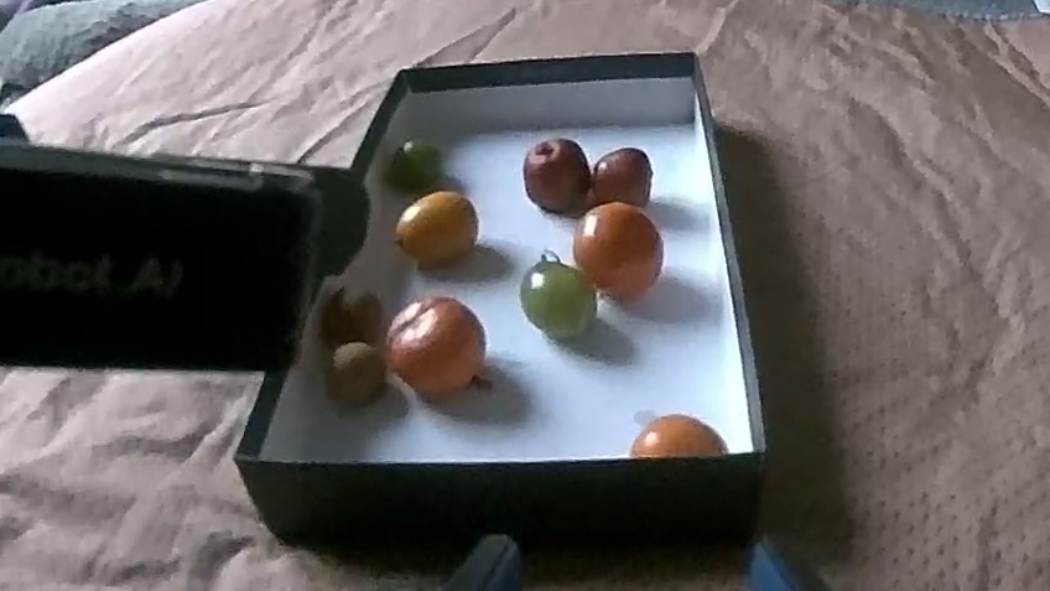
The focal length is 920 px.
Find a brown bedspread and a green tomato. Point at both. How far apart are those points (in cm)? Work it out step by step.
Brown bedspread: at (968, 342), depth: about 39.4 cm
Green tomato: at (560, 299), depth: about 38.3 cm
Difference in the image plane: about 18.2 cm
Depth difference = 39.4 - 38.3 = 1.1 cm
Straight-line distance = sqrt(difference in the image plane^2 + depth difference^2) = sqrt(18.2^2 + 1.1^2) = 18.2 cm
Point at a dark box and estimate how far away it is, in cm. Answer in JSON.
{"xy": [498, 497], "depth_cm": 29.3}
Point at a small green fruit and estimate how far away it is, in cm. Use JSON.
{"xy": [414, 165], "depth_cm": 48.3}
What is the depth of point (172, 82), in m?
0.609
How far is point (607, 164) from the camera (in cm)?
45.3
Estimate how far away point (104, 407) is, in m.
0.357
